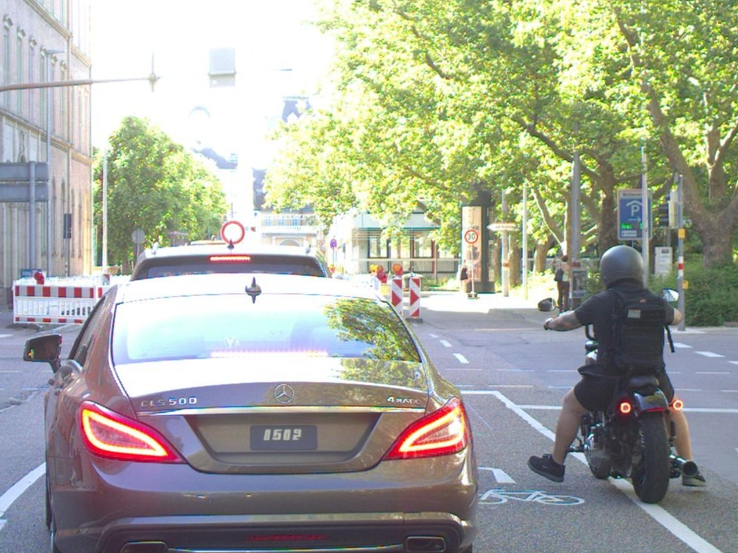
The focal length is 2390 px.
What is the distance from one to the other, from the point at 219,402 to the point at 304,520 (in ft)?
1.91

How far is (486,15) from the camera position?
6996cm

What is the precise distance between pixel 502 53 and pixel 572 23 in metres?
10.0

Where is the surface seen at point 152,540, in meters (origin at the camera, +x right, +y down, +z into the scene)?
(-0.86, 1.04, 9.49)

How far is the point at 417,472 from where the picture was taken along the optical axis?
31.8ft

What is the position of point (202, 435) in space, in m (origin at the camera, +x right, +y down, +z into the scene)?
(-0.67, 0.64, 9.64)

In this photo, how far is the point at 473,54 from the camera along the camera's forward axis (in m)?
77.5

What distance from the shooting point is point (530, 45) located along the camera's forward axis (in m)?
69.4

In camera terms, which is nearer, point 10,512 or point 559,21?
point 10,512

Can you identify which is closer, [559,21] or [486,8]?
[559,21]

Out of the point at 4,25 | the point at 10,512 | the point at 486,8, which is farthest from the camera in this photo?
the point at 486,8

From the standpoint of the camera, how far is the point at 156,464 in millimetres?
9636

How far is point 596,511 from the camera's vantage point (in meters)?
14.7

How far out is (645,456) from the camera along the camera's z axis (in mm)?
14490

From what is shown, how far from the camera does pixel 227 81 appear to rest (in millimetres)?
51646

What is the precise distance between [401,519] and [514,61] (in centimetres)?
6194

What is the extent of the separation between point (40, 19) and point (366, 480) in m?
66.6

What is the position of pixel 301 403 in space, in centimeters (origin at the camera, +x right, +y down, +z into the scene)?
(-27, 51, 965)

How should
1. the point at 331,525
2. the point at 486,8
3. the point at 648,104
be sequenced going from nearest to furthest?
1. the point at 331,525
2. the point at 648,104
3. the point at 486,8

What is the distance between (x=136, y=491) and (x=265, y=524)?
1.79 ft

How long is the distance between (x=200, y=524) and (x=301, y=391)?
673 mm

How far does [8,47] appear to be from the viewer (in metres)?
67.4

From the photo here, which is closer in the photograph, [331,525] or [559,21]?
[331,525]
